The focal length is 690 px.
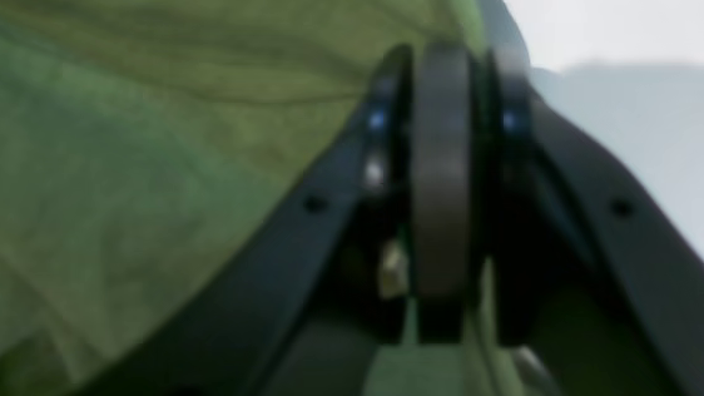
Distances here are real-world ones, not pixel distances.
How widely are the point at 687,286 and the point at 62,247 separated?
0.456 feet

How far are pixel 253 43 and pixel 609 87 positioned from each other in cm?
7.7

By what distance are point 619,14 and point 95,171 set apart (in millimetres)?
120

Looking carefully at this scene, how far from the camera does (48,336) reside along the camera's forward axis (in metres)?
0.182

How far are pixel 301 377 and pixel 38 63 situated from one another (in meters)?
0.119

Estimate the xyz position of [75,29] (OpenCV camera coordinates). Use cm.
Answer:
(-5.8, -3.6, 15.6)

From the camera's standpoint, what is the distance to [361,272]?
0.286 ft

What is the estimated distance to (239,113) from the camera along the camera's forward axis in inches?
6.00

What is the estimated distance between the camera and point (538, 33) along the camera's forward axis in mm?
146

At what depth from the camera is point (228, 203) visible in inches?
6.12

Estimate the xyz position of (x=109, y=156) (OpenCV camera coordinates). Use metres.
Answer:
(-0.052, -0.010, 0.161)

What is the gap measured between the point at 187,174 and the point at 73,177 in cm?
2.6

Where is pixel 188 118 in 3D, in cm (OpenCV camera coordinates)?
(-3.4, -1.8, 15.6)

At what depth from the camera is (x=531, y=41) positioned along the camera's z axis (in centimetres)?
14.7

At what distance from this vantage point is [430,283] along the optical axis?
0.305 ft

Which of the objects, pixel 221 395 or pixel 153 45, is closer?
pixel 221 395

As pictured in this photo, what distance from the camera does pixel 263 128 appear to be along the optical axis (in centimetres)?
15.1

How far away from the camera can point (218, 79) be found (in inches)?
5.94
